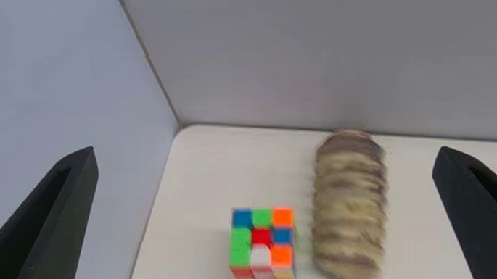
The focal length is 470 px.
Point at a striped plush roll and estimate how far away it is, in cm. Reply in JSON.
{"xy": [349, 206], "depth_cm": 43.2}
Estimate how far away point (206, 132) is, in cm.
56.1
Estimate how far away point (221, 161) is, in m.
0.535
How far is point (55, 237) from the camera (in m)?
0.090
